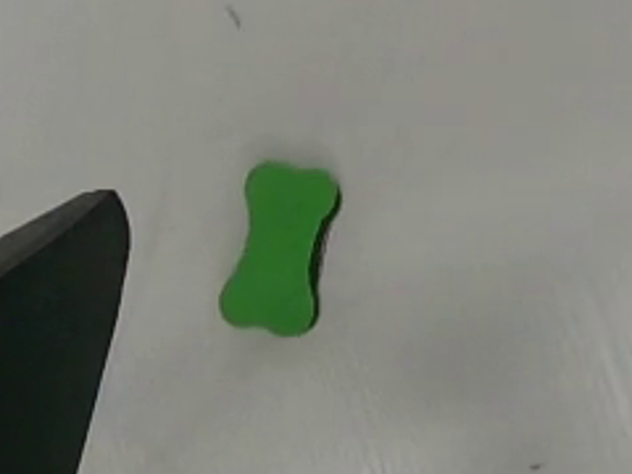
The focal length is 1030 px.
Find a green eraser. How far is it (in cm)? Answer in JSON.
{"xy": [269, 293], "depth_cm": 44.4}
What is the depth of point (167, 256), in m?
0.462
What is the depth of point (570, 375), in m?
0.435
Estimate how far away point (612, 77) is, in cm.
47.1
